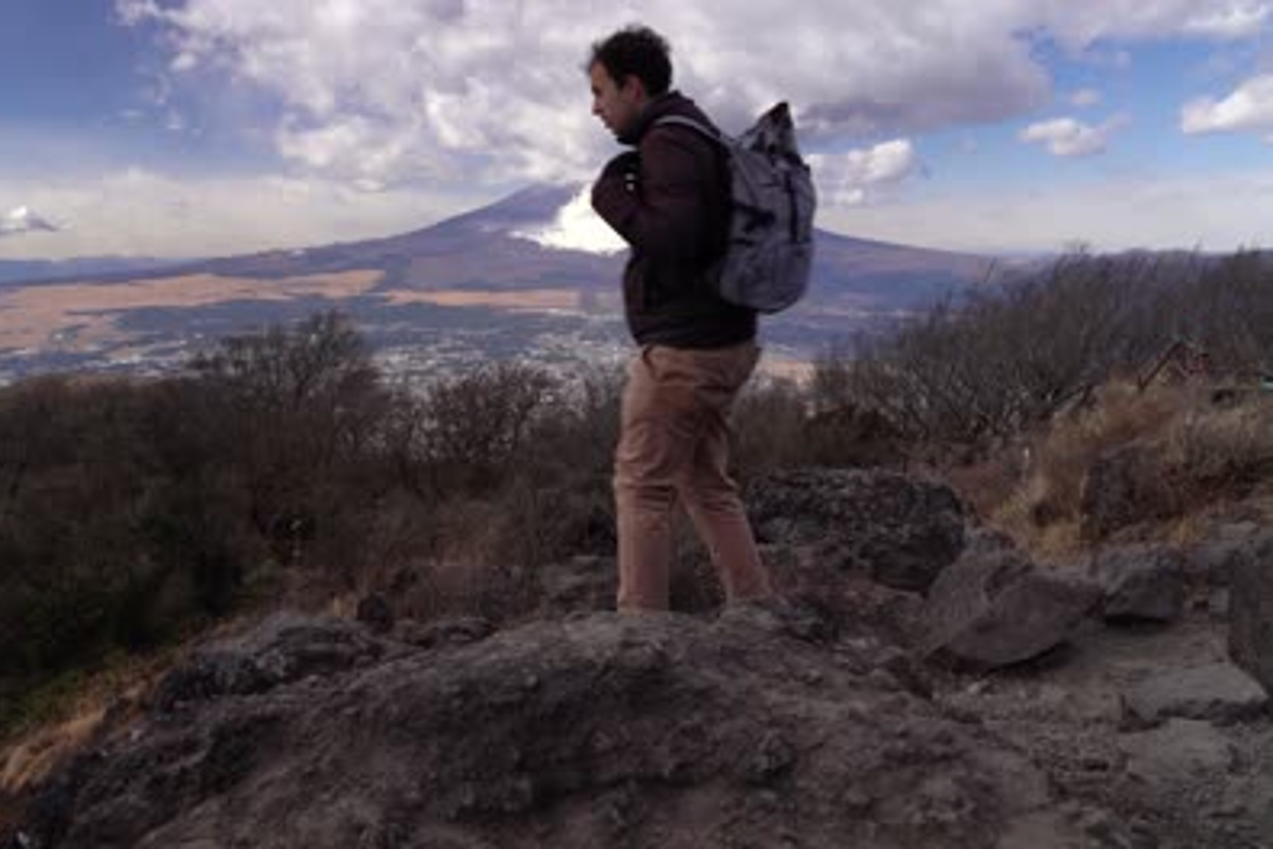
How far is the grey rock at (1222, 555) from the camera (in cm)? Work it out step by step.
Edges: (1249, 521), (1195, 577)
Actual span ≈ 29.5 cm
Span in pixels = √((1249 - 1195)² + (577 - 521)²) = 78 px
Focal length ≈ 1080 px
Depth = focal length · actual span / span in pixels = 1080 · 29.5 / 78 = 408.5 cm
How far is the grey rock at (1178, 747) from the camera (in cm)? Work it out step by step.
Edges: (1125, 766), (1230, 740)
Actual span ≈ 24.6 cm
Span in pixels = √((1230 - 1125)² + (766 - 740)²) = 108 px
Depth = focal length · actual span / span in pixels = 1080 · 24.6 / 108 = 246.0 cm
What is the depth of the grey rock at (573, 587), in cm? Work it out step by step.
Edges: (539, 584), (616, 584)
Actual span ≈ 34.2 cm
Span in pixels = 616 - 539 = 77 px
Depth = focal length · actual span / span in pixels = 1080 · 34.2 / 77 = 479.7 cm
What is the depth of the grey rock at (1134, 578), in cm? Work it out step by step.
Edges: (1093, 576), (1188, 576)
Actual span ≈ 32.9 cm
Span in pixels = 1188 - 1093 = 95 px
Depth = focal length · actual span / span in pixels = 1080 · 32.9 / 95 = 374.0 cm
